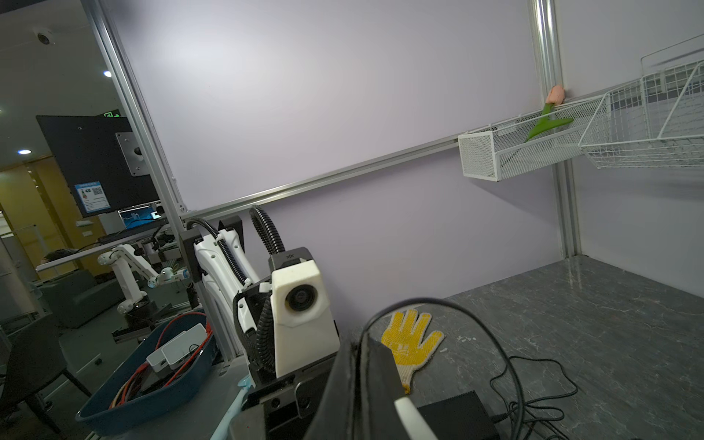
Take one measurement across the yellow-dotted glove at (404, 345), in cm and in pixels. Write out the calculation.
Actual span ≈ 11.9 cm
Endpoints: (384, 332), (427, 360)
Span in pixels = √((427 − 384)² + (360 − 332)²) = 51 px
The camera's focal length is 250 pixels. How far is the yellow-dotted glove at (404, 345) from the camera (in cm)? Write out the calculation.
Distance = focal length × actual span / span in pixels = 250 × 11.9 / 51 = 58.3 cm
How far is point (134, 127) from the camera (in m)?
0.58
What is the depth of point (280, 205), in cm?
66.3
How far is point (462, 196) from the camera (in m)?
0.69
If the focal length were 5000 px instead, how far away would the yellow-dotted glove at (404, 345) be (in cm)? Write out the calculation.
Distance = focal length × actual span / span in pixels = 5000 × 11.9 / 51 = 1166.7 cm
